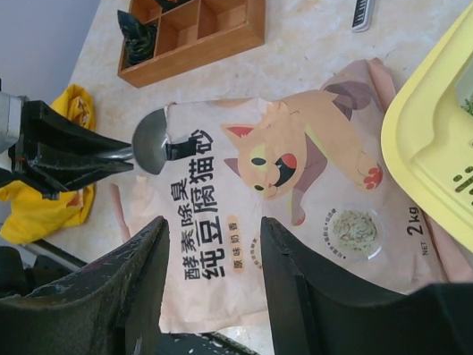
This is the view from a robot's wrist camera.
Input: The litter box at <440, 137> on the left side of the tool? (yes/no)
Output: No
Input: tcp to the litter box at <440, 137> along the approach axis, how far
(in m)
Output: Approximately 0.103 meters
